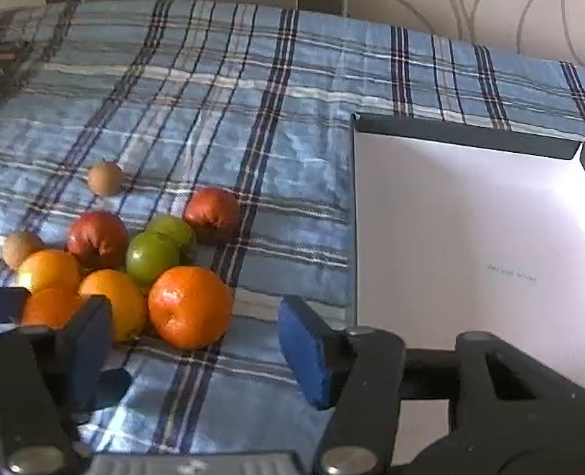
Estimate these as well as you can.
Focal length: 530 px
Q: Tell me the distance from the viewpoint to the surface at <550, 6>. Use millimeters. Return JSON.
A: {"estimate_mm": 585}
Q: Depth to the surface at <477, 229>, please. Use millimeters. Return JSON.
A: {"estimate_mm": 328}
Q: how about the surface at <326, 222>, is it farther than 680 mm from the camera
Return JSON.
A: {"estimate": false}
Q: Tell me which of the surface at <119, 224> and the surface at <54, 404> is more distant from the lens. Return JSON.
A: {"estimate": "surface at <119, 224>"}
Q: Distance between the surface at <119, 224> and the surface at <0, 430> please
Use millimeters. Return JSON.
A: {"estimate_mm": 237}
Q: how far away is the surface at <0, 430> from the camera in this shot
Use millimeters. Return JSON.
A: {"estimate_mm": 58}
